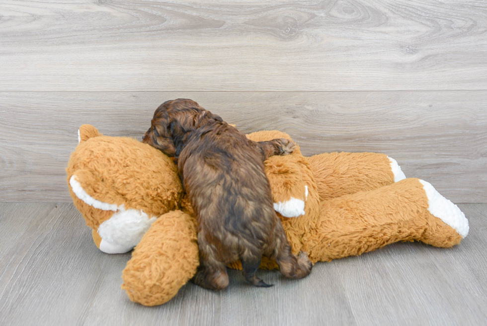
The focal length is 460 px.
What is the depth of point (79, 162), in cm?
68.1
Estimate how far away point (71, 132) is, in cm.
89.7
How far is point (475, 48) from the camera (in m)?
0.848
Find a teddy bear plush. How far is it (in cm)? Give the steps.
Location: (299, 193)
Edges: (75, 205), (463, 214)
Size in the image = √((463 − 75)² + (214 − 205)²) = 388 px
True size ≈ 60.1 cm
Distance = focal length × true size / size in the image = 460 × 60.1 / 388 = 71.3 cm
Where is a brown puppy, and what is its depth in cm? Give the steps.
Location: (225, 192)
Edges: (180, 98), (268, 285)
Size in the image = √((268 − 180)² + (285 − 98)²) = 207 px
True size ≈ 29.5 cm
Distance = focal length × true size / size in the image = 460 × 29.5 / 207 = 65.6 cm
